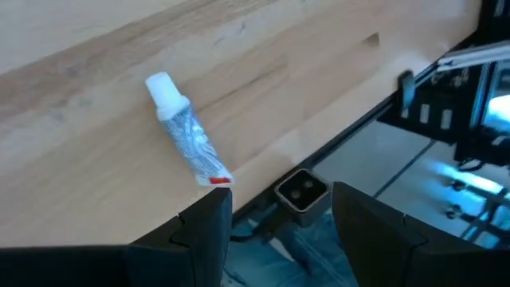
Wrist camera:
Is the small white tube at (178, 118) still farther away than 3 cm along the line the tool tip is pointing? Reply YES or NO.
YES
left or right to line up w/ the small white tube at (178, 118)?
Left, no doubt.
